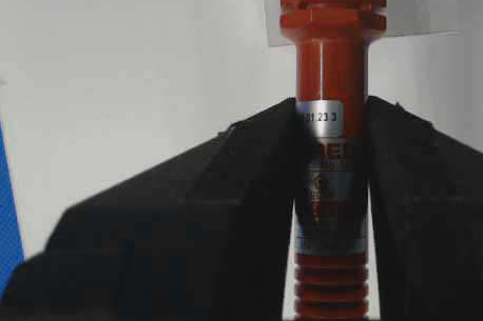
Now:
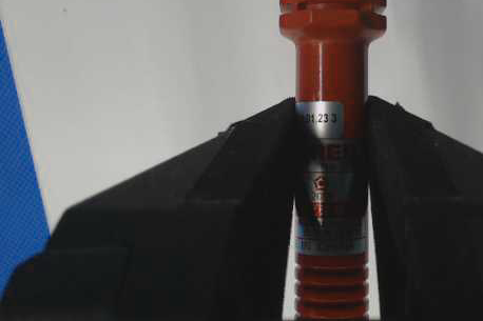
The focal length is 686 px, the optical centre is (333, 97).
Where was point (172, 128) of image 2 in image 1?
out of view
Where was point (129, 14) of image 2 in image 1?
hidden
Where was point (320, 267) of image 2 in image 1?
moved
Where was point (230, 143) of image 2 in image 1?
on the gripper
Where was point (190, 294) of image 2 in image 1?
on the gripper
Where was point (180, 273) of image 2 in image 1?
on the gripper
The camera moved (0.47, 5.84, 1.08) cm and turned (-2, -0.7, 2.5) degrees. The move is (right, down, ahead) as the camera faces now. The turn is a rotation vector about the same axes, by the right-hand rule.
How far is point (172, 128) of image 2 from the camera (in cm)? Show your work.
In image 1: out of view, so can't triangulate
Depth by eye ≈ 21.6 cm
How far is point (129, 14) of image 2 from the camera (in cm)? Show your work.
In image 1: hidden, so can't triangulate
Depth by eye ≈ 21.0 cm
